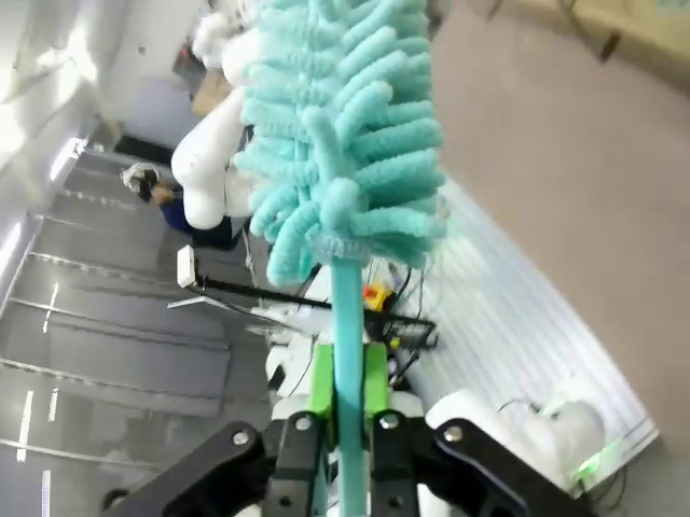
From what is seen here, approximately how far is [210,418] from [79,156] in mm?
3772

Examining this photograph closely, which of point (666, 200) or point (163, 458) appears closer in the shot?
point (666, 200)

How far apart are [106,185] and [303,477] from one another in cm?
526.3

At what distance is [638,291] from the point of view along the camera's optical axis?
1.663 feet

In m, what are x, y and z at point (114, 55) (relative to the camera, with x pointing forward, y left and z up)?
(4.293, 3.281, 3.012)

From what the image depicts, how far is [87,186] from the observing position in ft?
13.254

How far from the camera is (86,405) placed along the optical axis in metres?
2.670

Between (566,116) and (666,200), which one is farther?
(566,116)

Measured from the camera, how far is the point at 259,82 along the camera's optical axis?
11.3 cm

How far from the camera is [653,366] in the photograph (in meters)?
0.458

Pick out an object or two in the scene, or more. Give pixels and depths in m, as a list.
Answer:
- duster [345,141]: 0.106 m

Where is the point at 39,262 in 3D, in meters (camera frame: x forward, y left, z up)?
(3.077, 3.080, 0.043)

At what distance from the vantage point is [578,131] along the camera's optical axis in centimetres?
64.1

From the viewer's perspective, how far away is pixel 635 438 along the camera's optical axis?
53.2cm

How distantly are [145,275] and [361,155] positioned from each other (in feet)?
14.353

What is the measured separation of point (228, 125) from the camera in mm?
815

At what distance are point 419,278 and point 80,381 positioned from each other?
314.9cm

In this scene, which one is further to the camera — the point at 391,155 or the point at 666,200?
the point at 666,200
